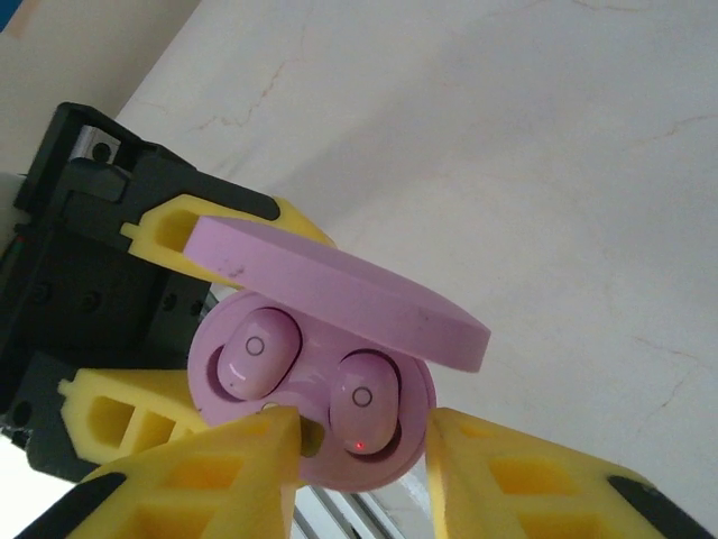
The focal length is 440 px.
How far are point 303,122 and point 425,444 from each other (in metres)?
0.413

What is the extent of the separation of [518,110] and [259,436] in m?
0.362

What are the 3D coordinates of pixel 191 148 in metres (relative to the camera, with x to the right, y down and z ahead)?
(-0.195, -0.142, 0.516)

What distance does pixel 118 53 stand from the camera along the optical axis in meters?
0.593

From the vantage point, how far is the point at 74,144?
123mm

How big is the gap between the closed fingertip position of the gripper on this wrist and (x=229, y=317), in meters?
0.039

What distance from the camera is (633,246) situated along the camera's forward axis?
0.307 metres

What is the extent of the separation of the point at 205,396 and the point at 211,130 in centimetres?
46.8

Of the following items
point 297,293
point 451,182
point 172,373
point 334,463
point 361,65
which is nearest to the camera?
point 297,293

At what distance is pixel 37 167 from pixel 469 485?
0.131 m

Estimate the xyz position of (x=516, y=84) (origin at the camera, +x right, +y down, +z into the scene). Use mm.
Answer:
(135, -156, 369)

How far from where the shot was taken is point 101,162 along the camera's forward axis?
128mm

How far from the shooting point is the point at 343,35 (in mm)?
459

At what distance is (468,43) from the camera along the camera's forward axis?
0.397 meters

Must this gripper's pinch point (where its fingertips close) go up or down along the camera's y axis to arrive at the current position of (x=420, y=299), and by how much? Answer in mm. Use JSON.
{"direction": "up", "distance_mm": 29}

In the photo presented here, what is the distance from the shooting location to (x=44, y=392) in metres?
0.106

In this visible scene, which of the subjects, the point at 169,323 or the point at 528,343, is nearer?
the point at 169,323

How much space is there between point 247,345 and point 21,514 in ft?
1.971

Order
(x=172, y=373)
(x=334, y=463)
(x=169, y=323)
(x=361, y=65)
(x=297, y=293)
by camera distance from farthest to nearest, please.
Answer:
1. (x=361, y=65)
2. (x=169, y=323)
3. (x=172, y=373)
4. (x=334, y=463)
5. (x=297, y=293)

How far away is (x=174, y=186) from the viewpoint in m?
0.111

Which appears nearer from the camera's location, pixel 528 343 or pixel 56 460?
pixel 56 460

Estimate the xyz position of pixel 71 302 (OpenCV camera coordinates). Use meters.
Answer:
(-0.079, 0.009, 0.121)

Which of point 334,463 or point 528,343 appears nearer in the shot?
point 334,463

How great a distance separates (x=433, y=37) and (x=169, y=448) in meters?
0.435

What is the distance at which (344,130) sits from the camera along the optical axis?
0.431 metres

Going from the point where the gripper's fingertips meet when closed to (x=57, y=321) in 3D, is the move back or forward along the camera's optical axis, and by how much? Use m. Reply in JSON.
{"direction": "forward", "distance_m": 0.024}

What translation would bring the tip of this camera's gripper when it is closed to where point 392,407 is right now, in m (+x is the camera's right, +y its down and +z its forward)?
(0.006, -0.005, -0.002)
